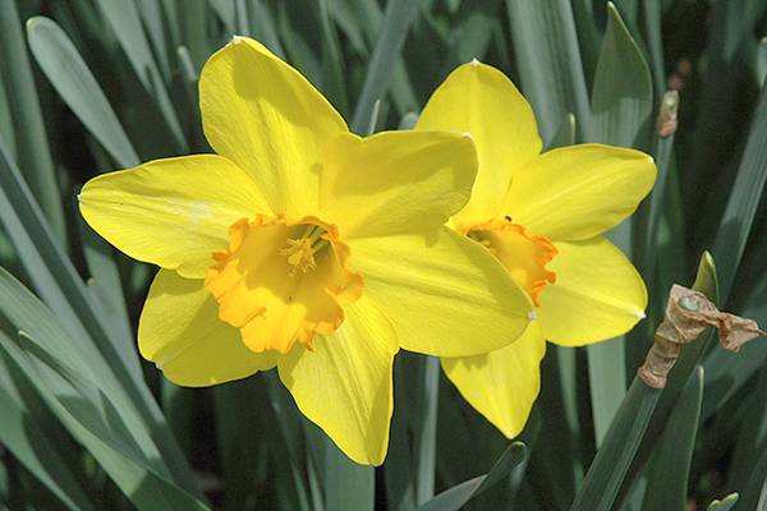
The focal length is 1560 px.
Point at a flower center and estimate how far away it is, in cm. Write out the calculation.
Position in the image: (283, 281)
Edge pixels: (206, 286), (361, 276)
Size in pixels = √((361 - 206)² + (286 - 276)²) = 155 px
Actual size ≈ 3.4 cm
Distance = focal length · actual size / size in pixels = 1560 · 3.4 / 155 = 34.2 cm
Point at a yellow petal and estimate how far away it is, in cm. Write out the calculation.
Position in the image: (171, 208)
Edge pixels: (82, 213), (263, 203)
Size in pixels = √((263 - 82)² + (213 - 203)²) = 181 px
Actual size ≈ 3.8 cm
Distance = focal length · actual size / size in pixels = 1560 · 3.8 / 181 = 32.8 cm
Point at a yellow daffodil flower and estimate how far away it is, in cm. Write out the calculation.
Position in the image: (307, 248)
Edge pixels: (104, 175), (495, 348)
Size in pixels = √((495 - 104)² + (348 - 175)²) = 428 px
Actual size ≈ 9.0 cm
Distance = focal length · actual size / size in pixels = 1560 · 9.0 / 428 = 32.8 cm
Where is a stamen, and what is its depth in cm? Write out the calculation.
Position in the image: (304, 249)
Edge pixels: (290, 275), (318, 226)
Size in pixels = √((318 - 290)² + (275 - 226)²) = 56 px
Actual size ≈ 1.3 cm
Distance = focal length · actual size / size in pixels = 1560 · 1.3 / 56 = 36.2 cm
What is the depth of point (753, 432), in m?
0.400
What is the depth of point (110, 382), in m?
0.369
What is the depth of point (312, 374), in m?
0.339
